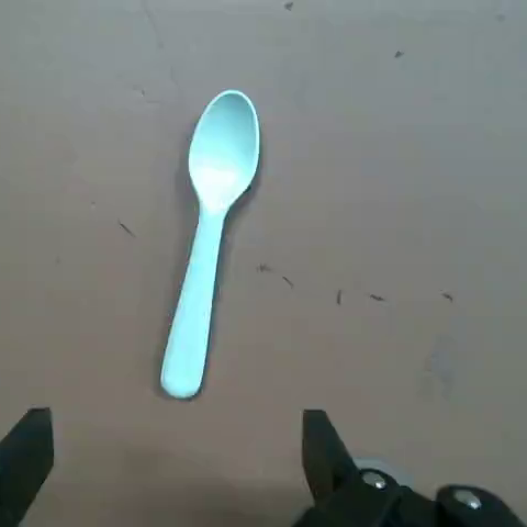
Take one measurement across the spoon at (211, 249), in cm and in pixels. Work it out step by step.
Actual size ≈ 15.5 cm
Opposite edges: (193, 394), (232, 90)
Apparent size = sqrt((232 - 193)^2 + (394 - 90)^2) = 306 px
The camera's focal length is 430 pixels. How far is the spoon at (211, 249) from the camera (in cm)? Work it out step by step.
Depth = focal length * actual size / apparent size = 430 * 15.5 / 306 = 21.8 cm
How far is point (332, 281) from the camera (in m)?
0.219
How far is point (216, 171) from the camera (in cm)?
20.8
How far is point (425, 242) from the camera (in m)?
0.213
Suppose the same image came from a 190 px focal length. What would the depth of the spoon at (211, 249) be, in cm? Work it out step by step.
Depth = focal length * actual size / apparent size = 190 * 15.5 / 306 = 9.6 cm
